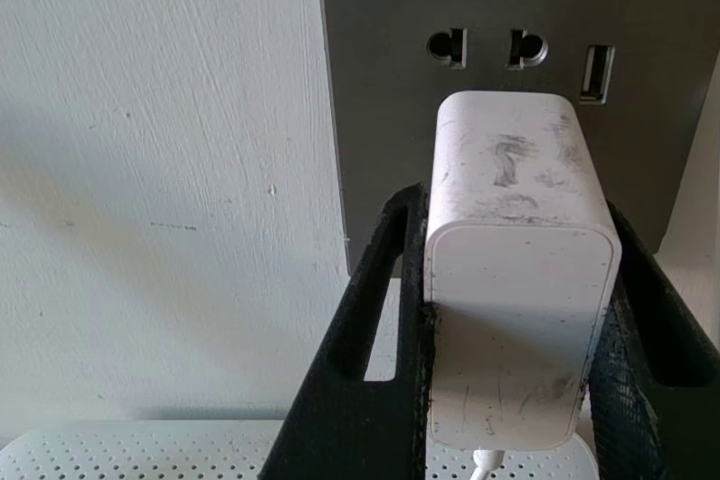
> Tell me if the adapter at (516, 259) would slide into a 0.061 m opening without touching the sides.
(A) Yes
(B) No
(A)
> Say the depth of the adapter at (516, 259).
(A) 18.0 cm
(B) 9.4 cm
(B)
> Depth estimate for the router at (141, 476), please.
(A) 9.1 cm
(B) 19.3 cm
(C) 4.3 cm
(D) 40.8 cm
(B)
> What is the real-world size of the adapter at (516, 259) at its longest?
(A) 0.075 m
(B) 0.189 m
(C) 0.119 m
(A)
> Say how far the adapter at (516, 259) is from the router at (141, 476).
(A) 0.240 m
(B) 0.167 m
(B)
